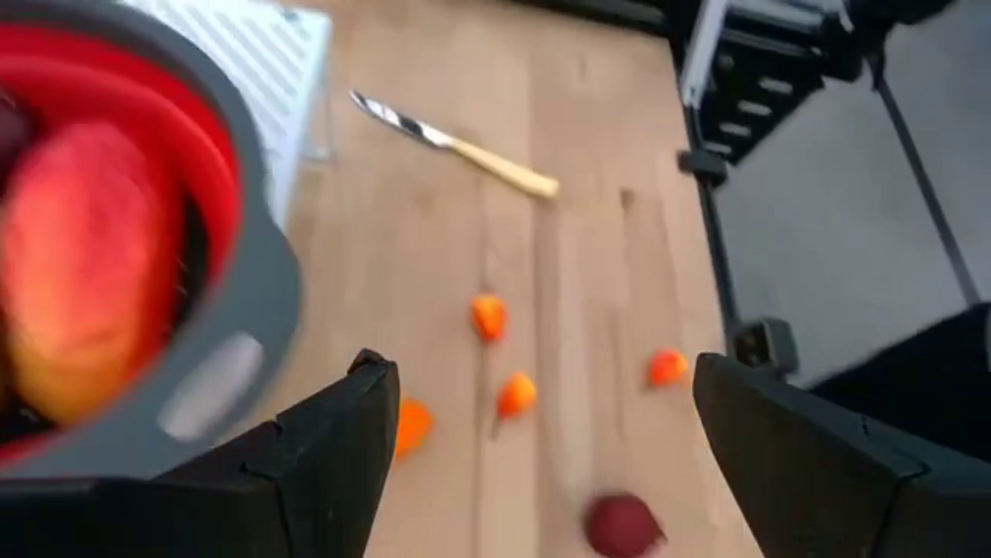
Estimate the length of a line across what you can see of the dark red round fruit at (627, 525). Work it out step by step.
Physical size: about 5.0 cm
Opposite edges: (584, 525), (658, 525)
Size in the image = 658 - 584 = 74 px
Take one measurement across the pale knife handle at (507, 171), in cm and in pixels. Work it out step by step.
Physical size: about 10.9 cm
Opposite edges: (451, 148), (556, 192)
Size in the image = sqrt((556 - 451)^2 + (192 - 148)^2) = 114 px
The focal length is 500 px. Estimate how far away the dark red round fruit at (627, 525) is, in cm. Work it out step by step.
Depth = focal length * physical size / size in the image = 500 * 5.0 / 74 = 33.8 cm
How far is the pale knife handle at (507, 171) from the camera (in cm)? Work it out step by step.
Depth = focal length * physical size / size in the image = 500 * 10.9 / 114 = 47.8 cm
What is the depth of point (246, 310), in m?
0.16
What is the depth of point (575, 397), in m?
0.41
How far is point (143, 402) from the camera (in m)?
0.14
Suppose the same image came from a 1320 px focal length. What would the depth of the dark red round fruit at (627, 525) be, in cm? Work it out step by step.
Depth = focal length * physical size / size in the image = 1320 * 5.0 / 74 = 89.2 cm
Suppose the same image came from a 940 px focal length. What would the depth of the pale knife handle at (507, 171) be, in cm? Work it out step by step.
Depth = focal length * physical size / size in the image = 940 * 10.9 / 114 = 89.9 cm
